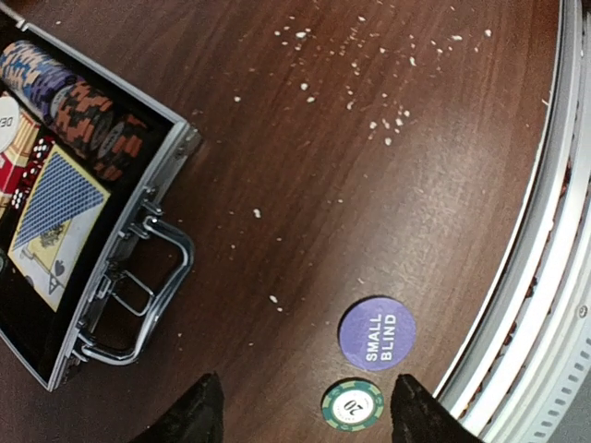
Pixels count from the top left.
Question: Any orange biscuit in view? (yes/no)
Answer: No.

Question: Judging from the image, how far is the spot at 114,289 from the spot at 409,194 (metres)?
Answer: 0.183

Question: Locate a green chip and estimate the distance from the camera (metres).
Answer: 353,404, 0.174m

